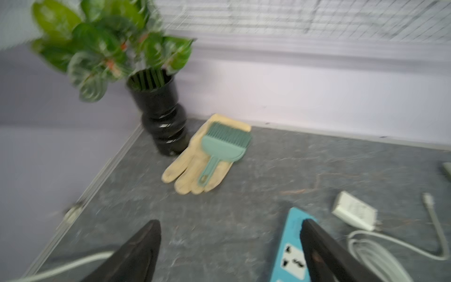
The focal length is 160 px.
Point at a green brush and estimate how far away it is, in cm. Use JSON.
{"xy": [226, 141], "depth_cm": 42.1}
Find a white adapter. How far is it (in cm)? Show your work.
Pixel: (353, 210)
Edge pixels: (349, 224), (362, 201)
Apparent span = √((362 − 349)² + (224 − 201)²) = 26 px
Physical span ≈ 5.3 cm
Distance = focal length × physical span ÷ apparent span = 160 × 5.3 ÷ 26 = 32.6 cm
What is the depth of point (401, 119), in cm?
43.1
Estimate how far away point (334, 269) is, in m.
0.067
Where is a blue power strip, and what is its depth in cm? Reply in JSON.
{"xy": [290, 270], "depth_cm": 23.5}
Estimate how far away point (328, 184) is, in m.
0.356
